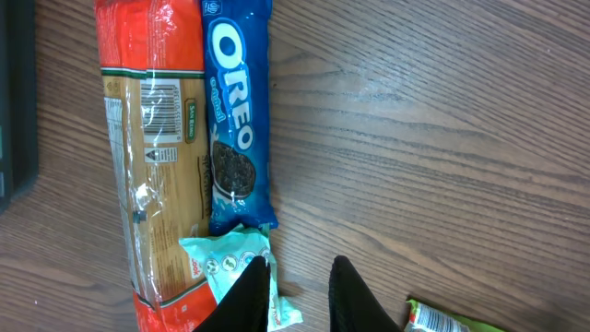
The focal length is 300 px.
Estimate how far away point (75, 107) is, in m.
0.253
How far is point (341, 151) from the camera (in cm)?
26.0
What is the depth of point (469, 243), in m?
0.282
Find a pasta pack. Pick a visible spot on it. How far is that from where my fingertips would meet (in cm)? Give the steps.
Where the fingertips would meet: pixel (293, 272), depth: about 9.5 cm
Pasta pack: pixel (147, 166), depth: about 21.2 cm
Ahead = object depth - fingertip depth = 21.2 - 9.5 = 11.7 cm
Right of the fingertips: about -10.5 cm
Down from the fingertips: about -3.4 cm
Total distance = sqrt(ahead^2 + right^2 + down^2) = sqrt(11.7^2 + (-10.5)^2 + (-3.4)^2) = 16.1 cm
